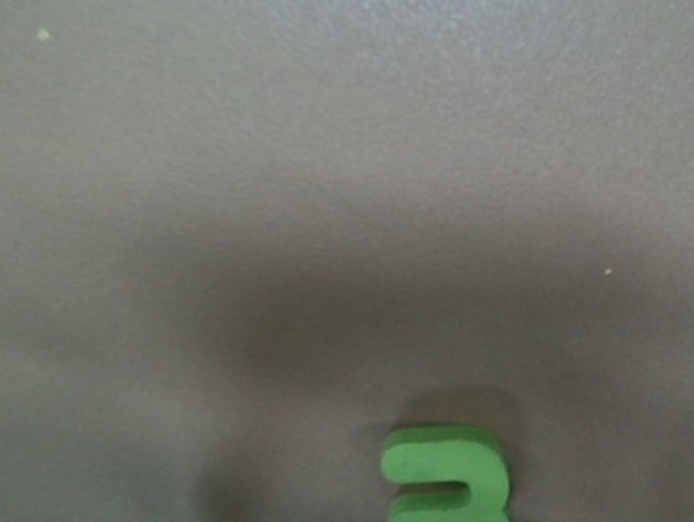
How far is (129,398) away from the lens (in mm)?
150

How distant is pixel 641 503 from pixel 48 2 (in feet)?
0.472

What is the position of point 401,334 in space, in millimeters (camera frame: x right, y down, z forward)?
(11, 14, 141)

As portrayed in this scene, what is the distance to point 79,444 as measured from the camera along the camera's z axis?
0.152 meters

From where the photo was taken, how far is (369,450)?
0.147 meters

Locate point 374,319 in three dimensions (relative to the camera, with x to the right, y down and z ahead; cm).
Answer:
(0.6, 1.1, 14.1)

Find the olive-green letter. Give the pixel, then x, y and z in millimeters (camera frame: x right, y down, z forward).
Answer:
(484, 490), at (27, 44, 139)

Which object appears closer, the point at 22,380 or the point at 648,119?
the point at 648,119

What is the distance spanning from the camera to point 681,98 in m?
0.127

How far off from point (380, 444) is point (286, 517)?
0.025m

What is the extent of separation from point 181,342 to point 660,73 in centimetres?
10.1

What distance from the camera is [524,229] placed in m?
0.135

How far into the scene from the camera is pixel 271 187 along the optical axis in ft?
0.454

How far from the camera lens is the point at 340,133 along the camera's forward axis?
5.31 inches

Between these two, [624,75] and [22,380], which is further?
[22,380]

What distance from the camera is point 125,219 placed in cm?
14.2

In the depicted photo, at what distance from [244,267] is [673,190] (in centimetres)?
8.0
